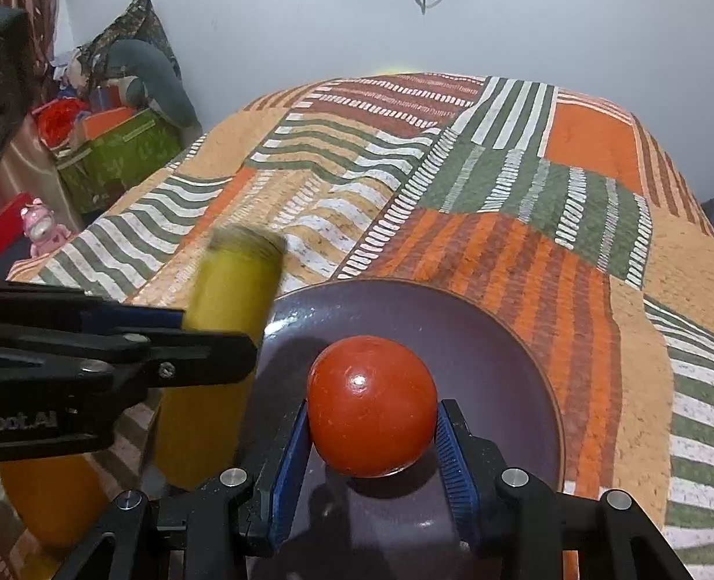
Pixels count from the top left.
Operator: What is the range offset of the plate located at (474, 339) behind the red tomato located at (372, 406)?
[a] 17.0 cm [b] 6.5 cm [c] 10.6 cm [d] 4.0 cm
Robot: b
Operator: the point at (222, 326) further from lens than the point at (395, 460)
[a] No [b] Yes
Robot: b
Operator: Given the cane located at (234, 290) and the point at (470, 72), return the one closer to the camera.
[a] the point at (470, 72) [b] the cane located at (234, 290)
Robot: b
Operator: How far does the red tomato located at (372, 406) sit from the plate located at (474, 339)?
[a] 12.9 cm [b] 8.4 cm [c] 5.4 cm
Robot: b
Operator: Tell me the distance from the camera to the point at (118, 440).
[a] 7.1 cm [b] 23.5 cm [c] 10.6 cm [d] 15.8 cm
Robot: d
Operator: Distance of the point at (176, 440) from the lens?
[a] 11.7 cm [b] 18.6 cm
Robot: a
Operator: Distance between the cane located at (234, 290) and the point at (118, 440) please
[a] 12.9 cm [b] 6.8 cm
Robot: a
